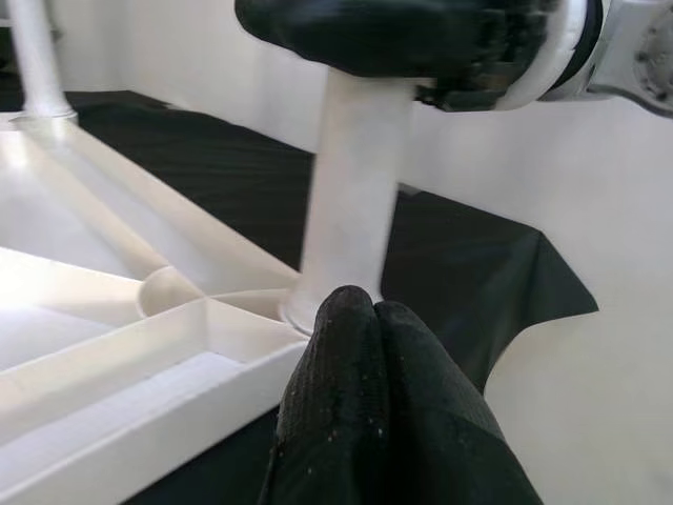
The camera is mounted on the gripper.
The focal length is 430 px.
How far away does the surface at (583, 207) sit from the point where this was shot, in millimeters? Looking through the camera, the surface at (583, 207) is about 455mm away.
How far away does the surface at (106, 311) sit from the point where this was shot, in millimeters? Looking through the camera, the surface at (106, 311) is about 221mm away.
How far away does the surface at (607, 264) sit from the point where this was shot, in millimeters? Looking through the camera, the surface at (607, 264) is about 458mm away.
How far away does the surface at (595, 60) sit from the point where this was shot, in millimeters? Looking through the camera, the surface at (595, 60) is about 190mm away.
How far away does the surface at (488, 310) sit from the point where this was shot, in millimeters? Looking through the camera, the surface at (488, 310) is about 346mm away.
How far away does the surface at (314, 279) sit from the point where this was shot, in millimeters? Looking through the camera, the surface at (314, 279) is about 202mm away.
